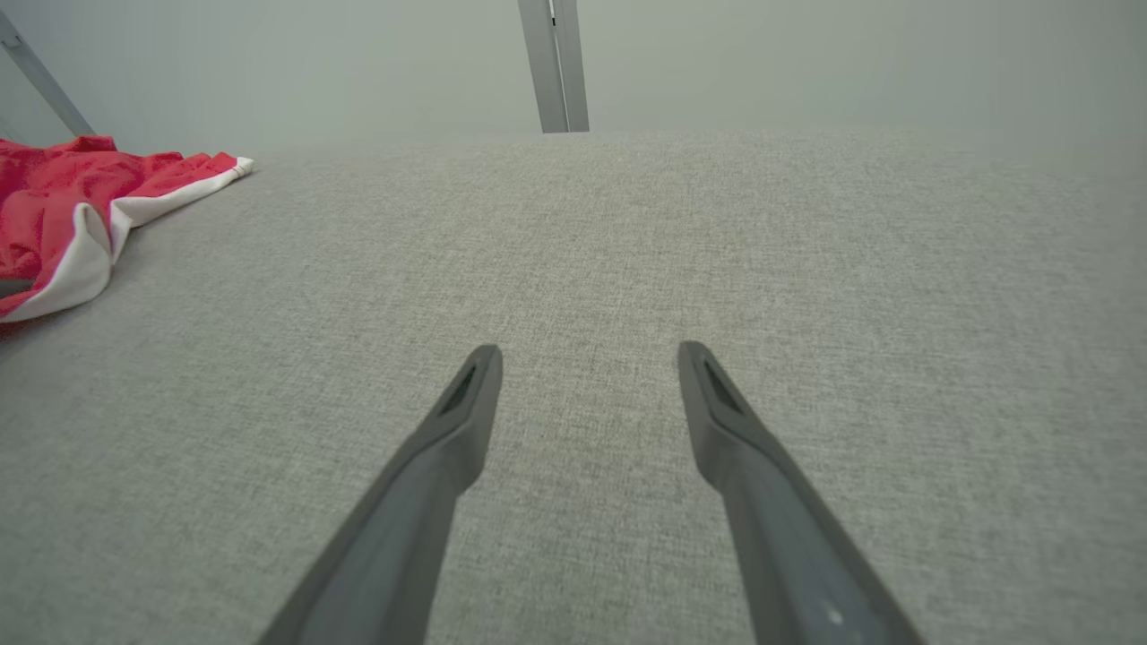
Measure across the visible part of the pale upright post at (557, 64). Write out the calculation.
Physical span ≈ 7.1 cm
Endpoints: (530, 68), (582, 62)
Span in the image = √((582 - 530)² + (68 - 62)²) = 52 px
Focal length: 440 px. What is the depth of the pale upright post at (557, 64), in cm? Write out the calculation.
Depth = focal length × physical span / span in the image = 440 × 7.1 / 52 = 60.1 cm
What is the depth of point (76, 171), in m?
0.328
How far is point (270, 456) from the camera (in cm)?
14.3
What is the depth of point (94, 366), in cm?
19.3
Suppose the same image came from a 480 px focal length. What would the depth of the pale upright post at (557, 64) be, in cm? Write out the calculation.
Depth = focal length × physical span / span in the image = 480 × 7.1 / 52 = 65.5 cm
